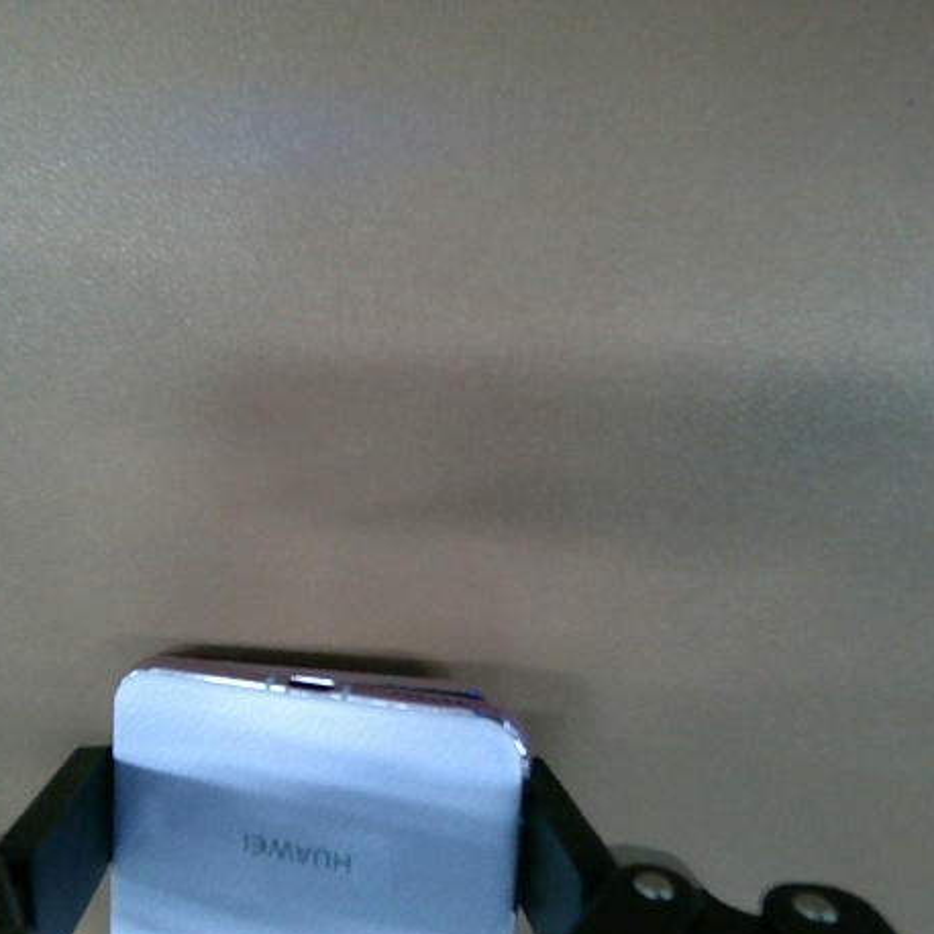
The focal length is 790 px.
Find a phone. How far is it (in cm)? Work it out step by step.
Location: (319, 820)
Endpoints: (114, 815), (518, 819)
Span in pixels = √((518 - 114)² + (819 - 815)²) = 404 px
True span ≈ 7.1 cm
Distance = focal length × true span / span in pixels = 790 × 7.1 / 404 = 13.9 cm
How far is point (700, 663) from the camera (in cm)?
15.2
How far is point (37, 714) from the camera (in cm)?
15.7
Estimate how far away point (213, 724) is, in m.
0.135
